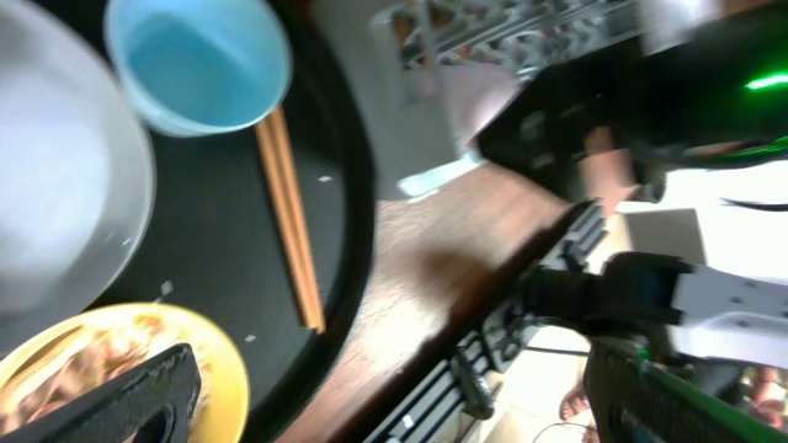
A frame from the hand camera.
<question>Compute the distance between the fingertips and the yellow bowl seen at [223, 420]. (in cm) A rough figure will do. Write numbers in words.</question>
<answer>Twenty centimetres.</answer>
<question>With 20 centimetres more along my pointing direction, would I still be short of the plate seen at [78, 174]?</question>
<answer>No.</answer>
